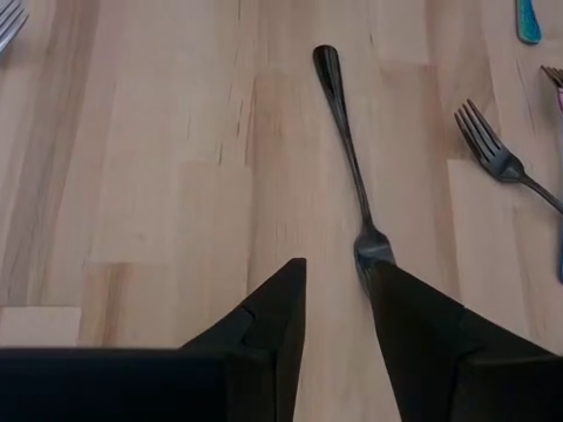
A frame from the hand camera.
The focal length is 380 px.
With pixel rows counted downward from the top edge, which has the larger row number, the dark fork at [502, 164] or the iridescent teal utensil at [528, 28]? the dark fork
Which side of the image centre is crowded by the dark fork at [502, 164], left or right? right
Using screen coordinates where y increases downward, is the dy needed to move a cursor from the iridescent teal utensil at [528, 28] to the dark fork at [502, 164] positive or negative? positive
